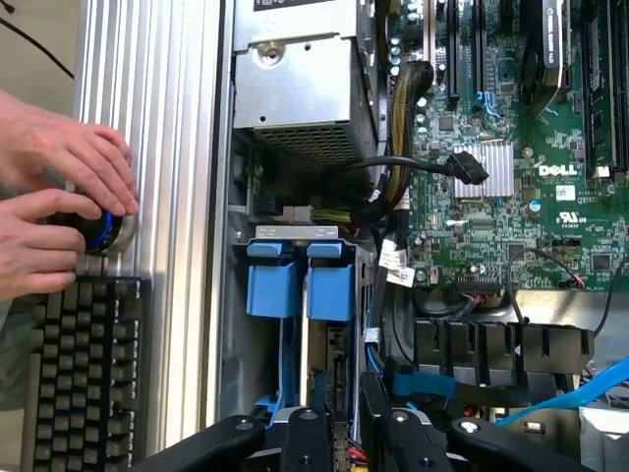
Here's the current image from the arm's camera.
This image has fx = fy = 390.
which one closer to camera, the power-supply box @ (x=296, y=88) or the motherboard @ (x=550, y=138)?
the power-supply box
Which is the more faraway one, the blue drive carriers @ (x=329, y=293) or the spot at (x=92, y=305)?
the spot at (x=92, y=305)
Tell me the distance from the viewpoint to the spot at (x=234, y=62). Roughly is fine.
21 centimeters
